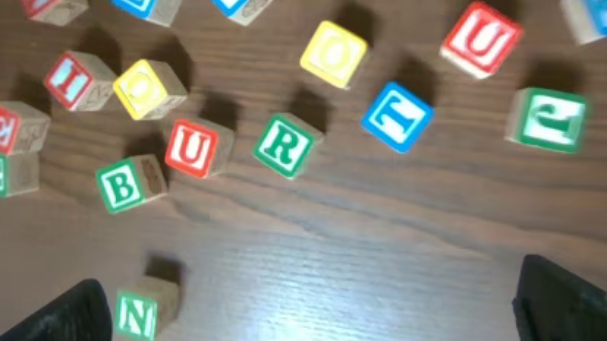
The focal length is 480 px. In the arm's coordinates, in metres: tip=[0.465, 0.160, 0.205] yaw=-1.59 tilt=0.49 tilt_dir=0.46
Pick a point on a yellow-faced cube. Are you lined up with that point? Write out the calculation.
Yellow-faced cube: at (337, 49)
Going straight down, the gripper lands at: (380, 193)
Offset right in the image ≈ -0.022 m
Offset up in the image ≈ 0.085 m
Image right, in the arm's axes = (cos(yaw), sin(yaw)) = (cos(-1.59), sin(-1.59)) = (-0.019, -1.000)
Image up, in the arm's axes = (-sin(yaw), cos(yaw)) = (1.000, -0.019)
Move = offset right × image right + offset up × image up = -0.022 × (-0.019, -1.000) + 0.085 × (1.000, -0.019) = (0.085, 0.020) m
New position = tip + move = (0.465, 0.160) + (0.085, 0.020) = (0.550, 0.180) m
Length of the move = √(0.085² + 0.020²) = 0.087 m
Lined up (within 0.02 m)? 0.087 ≥ 0.02, so no
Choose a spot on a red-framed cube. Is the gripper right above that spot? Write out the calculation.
Red-framed cube: at (481, 41)
Going straight down, the gripper lands at: (380, 193)
Offset right in the image ≈ 0.055 m
Offset up in the image ≈ 0.086 m
Image right, in the arm's axes = (cos(yaw), sin(yaw)) = (cos(-1.59), sin(-1.59)) = (-0.019, -1.000)
Image up, in the arm's axes = (-sin(yaw), cos(yaw)) = (1.000, -0.019)
Move = offset right × image right + offset up × image up = 0.055 × (-0.019, -1.000) + 0.086 × (1.000, -0.019) = (0.085, -0.057) m
New position = tip + move = (0.465, 0.160) + (0.085, -0.057) = (0.550, 0.103) m
Length of the move = √(0.085² + (-0.057)²) = 0.102 m
Lined up (within 0.02 m)? 0.102 ≥ 0.02, so no
